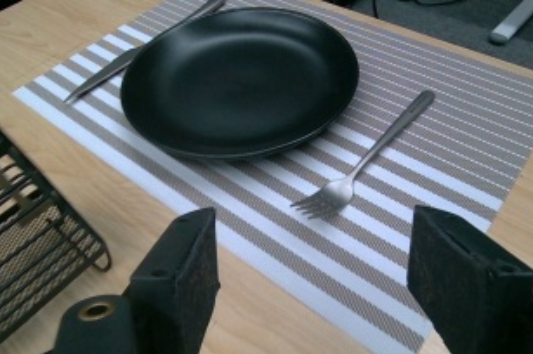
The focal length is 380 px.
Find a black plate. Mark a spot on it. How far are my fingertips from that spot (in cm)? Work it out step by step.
Where the fingertips would meet: at (312, 230), depth ≈ 11.2 cm
Black plate: at (240, 82), depth ≈ 36.3 cm
Ahead = object depth - fingertip depth = 36.3 - 11.2 = 25.1 cm
Right of the fingertips ≈ -4.9 cm
Down from the fingertips ≈ -12.7 cm
Straight-line distance = √(ahead² + right² + down²) = √(25.1² + (-4.9)² + (-12.7)²) = 28.6 cm
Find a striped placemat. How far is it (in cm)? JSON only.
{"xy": [450, 167], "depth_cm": 29.6}
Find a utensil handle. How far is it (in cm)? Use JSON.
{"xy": [419, 104], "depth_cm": 33.4}
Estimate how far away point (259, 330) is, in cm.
23.5
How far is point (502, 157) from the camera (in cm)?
29.9
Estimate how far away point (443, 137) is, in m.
0.314
